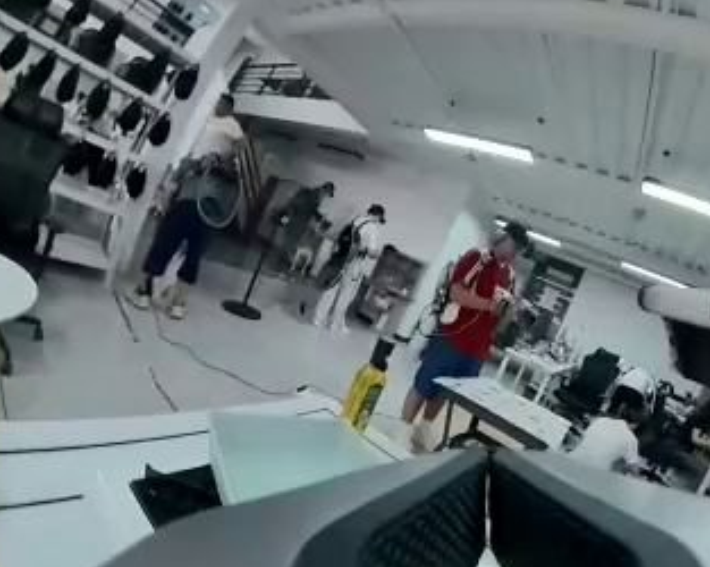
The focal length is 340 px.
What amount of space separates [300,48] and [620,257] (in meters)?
4.725

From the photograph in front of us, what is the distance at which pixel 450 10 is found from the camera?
186.7 cm

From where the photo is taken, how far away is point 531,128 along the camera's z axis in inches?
114.34

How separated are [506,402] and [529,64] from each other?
7.996 ft

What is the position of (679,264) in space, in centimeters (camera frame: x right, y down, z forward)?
(420.1, -29.0, 317.6)

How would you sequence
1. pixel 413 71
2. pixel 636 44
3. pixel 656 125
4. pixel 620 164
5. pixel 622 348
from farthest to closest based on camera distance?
1. pixel 622 348
2. pixel 413 71
3. pixel 620 164
4. pixel 656 125
5. pixel 636 44

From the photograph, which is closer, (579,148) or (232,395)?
(232,395)

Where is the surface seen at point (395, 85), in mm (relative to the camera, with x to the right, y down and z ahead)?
(336, -2216, 3580)

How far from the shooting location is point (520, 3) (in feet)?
5.039

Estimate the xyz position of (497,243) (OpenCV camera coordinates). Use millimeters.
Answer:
(899, -264, 2062)

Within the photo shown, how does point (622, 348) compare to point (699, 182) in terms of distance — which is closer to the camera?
point (699, 182)

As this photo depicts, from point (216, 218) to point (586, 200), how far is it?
3.923 m

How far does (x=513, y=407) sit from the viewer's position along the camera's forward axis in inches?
65.99

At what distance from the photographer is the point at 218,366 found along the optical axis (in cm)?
247.6

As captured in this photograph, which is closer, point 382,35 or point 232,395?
point 232,395

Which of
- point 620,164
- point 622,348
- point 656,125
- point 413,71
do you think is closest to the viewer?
point 656,125

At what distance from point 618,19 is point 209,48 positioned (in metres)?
3.182

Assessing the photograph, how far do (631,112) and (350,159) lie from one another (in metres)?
4.547

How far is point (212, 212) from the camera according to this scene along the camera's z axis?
259.8 centimetres

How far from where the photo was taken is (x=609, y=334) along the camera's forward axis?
12.120 feet

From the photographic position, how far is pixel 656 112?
1.647 metres

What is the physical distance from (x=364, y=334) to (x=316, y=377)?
2.021 m

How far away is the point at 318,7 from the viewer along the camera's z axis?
9.240 feet
